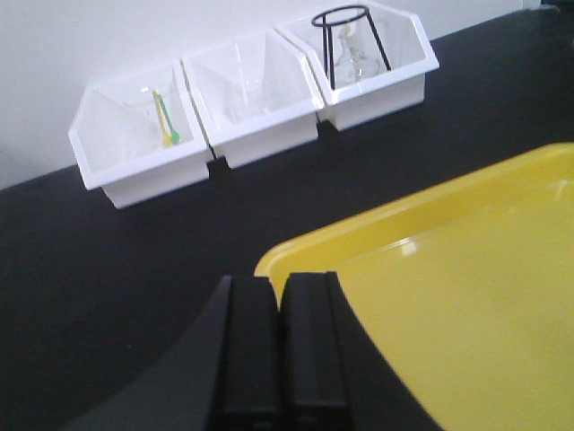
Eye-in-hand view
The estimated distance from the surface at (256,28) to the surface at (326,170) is 314 millimeters.
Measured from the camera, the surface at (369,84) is 570 millimeters away.
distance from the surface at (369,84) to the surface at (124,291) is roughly 385 millimeters
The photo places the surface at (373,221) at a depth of 396 millimeters.
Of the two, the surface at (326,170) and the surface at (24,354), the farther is the surface at (326,170).
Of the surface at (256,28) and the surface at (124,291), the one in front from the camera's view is the surface at (124,291).
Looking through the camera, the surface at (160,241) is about 510 millimeters away.
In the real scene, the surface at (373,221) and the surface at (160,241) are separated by 251 millimeters, point to point.
